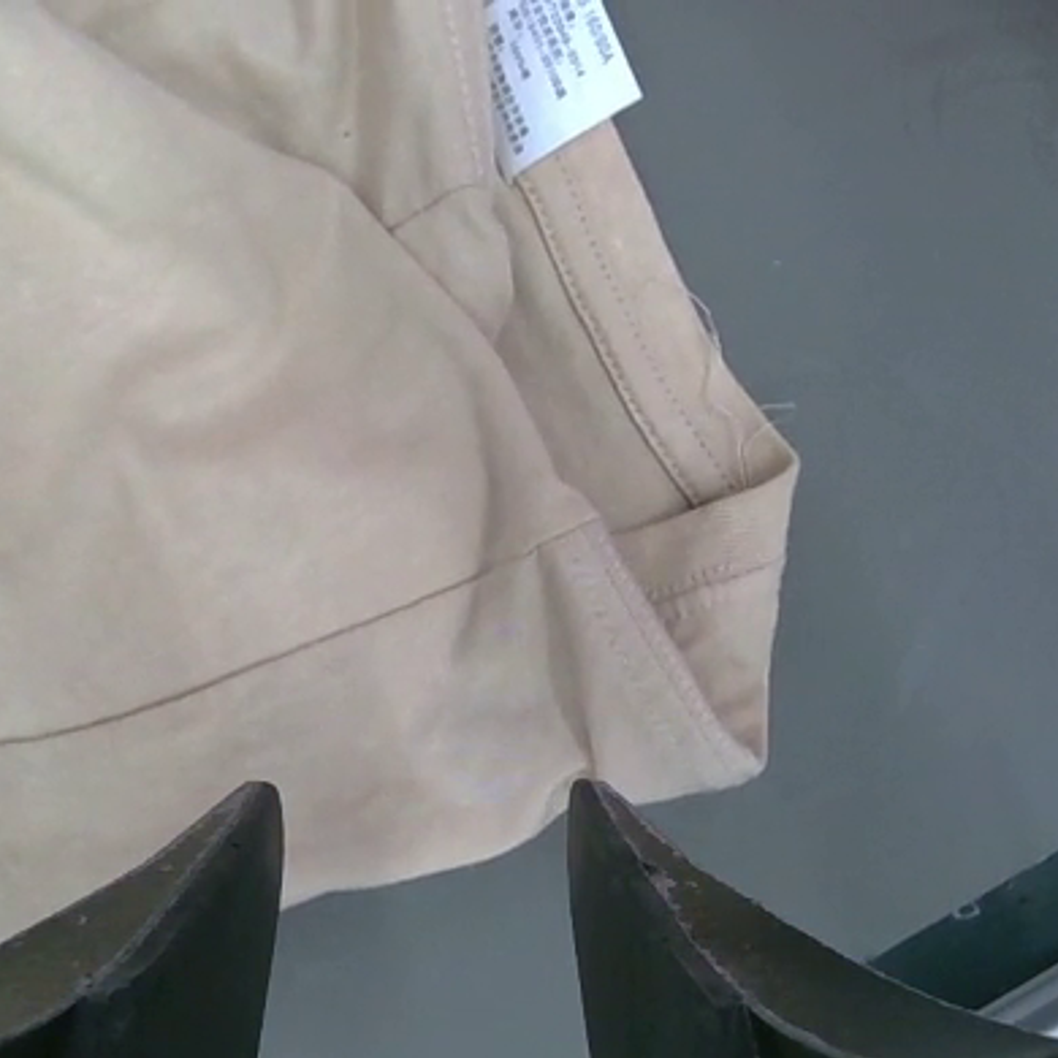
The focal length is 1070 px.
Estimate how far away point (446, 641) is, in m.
0.226
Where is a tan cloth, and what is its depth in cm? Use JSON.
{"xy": [109, 421], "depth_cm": 21.7}
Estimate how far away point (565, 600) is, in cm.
21.2
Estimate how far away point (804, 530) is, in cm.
24.0
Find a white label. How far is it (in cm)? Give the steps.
Location: (562, 74)
Edges: (494, 89), (632, 80)
Apparent span = √((632 - 494)² + (89 - 80)²) = 138 px
Physical span ≈ 2.7 cm
Depth = focal length · physical span / apparent span = 1070 · 2.7 / 138 = 20.9 cm
